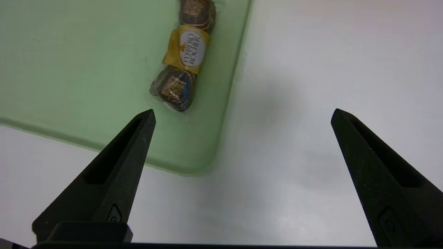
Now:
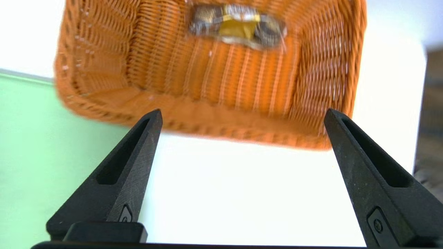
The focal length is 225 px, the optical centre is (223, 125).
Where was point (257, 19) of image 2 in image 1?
out of view
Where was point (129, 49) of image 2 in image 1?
out of view
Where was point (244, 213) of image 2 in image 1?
[369, 86]
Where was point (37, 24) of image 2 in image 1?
out of view
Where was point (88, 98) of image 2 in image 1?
out of view
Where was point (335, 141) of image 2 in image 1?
on the gripper
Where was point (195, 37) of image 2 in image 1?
out of view
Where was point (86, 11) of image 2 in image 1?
out of view
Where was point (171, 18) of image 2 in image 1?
out of view
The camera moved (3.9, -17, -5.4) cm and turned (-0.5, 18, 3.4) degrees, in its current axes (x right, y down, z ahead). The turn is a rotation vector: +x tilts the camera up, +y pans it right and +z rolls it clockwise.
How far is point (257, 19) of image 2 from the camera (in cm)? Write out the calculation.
Match in image 1: out of view, so can't triangulate
Depth by eye ≈ 30.6 cm
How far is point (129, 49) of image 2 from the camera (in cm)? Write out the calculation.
Match in image 1: out of view, so can't triangulate
Depth by eye ≈ 28.4 cm
